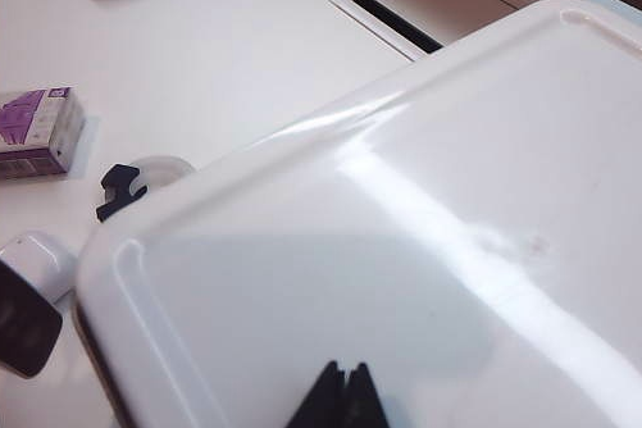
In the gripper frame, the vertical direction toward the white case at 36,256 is down.
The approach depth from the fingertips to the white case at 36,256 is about 157mm.
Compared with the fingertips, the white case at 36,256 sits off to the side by 177mm left.
